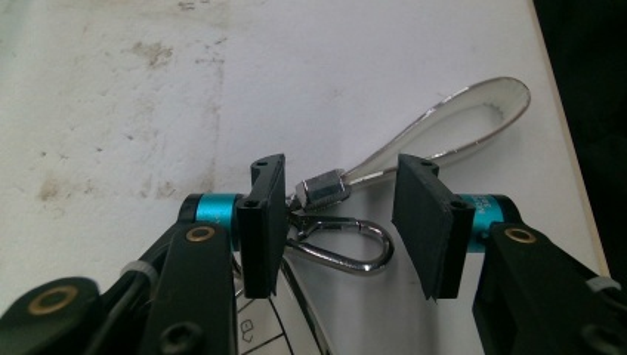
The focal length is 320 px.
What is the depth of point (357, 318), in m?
0.110
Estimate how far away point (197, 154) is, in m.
0.134
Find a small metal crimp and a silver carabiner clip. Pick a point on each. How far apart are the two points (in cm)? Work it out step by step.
Small metal crimp: pixel (321, 190), depth ≈ 11.9 cm
Silver carabiner clip: pixel (340, 247), depth ≈ 11.8 cm
Offset in the image plane ≈ 2.2 cm
Depth offset = 11.9 - 11.8 = 0.1 cm
Straight-line distance = √(offset in the image plane² + depth offset²) = √(2.2² + 0.1²) = 2.2 cm
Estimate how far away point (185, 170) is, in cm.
13.2
